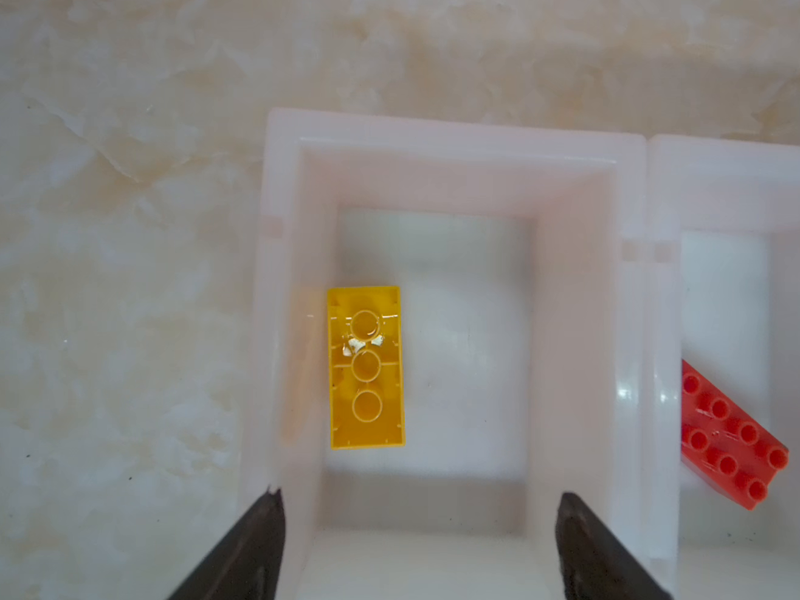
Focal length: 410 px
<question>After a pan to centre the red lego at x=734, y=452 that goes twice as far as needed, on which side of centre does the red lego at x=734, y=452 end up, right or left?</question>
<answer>Left.</answer>
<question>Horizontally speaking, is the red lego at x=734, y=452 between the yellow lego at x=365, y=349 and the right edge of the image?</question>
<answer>Yes.</answer>
